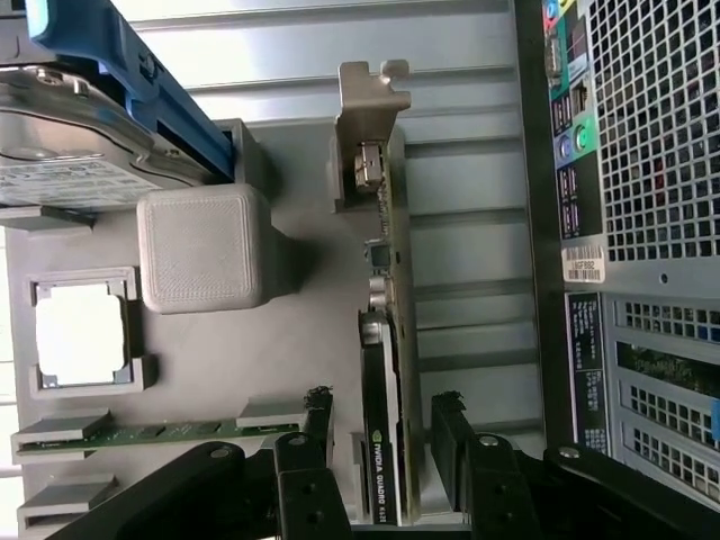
the spot at pixel [171, 132] → the silver hard drive at [79, 146] length (cm): 2.6
the silver hard drive at [79, 146] range from camera (cm): 12.7
the gray tray at [293, 338] distance from lens (cm): 23.9
